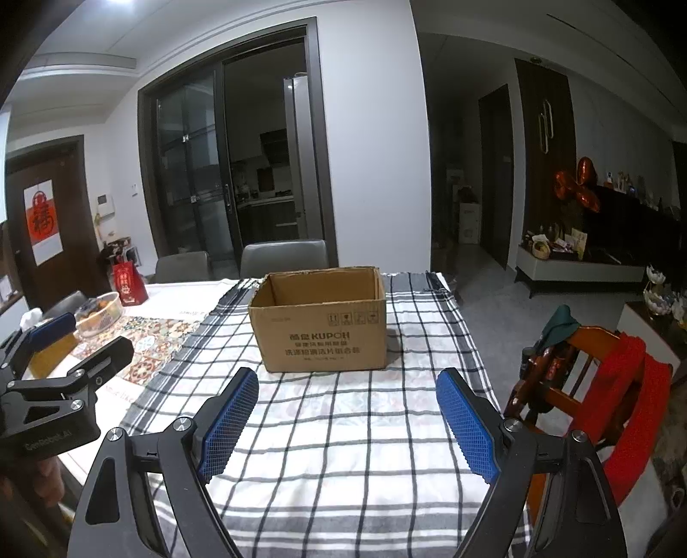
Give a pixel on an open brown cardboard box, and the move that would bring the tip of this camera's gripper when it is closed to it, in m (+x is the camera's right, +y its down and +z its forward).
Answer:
(322,322), offset (-0.042, 0.008, 0.300)

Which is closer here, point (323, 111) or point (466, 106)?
point (323, 111)

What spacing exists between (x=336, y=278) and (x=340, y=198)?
1.104m

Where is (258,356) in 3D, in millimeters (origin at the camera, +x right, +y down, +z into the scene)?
(-192, 132, 540)

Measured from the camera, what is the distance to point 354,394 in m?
0.433

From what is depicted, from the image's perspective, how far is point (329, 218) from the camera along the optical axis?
5.170ft

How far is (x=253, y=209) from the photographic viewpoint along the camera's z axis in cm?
354.0

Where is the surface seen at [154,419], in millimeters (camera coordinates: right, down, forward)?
(-368, 237, 365)

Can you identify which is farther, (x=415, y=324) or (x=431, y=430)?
(x=415, y=324)

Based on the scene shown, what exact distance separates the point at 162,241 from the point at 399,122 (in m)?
2.032

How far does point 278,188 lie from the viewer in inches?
146.53

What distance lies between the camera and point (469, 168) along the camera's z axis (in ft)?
10.260

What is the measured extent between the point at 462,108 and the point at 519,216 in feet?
6.266

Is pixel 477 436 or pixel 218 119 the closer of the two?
pixel 477 436

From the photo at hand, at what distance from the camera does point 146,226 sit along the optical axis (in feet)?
5.601

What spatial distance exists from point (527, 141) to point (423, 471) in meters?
2.641

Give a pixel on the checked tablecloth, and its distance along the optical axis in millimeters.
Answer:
(344, 429), 368 millimeters

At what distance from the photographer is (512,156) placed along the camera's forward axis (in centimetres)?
206.5

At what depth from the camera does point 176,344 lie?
59.4cm
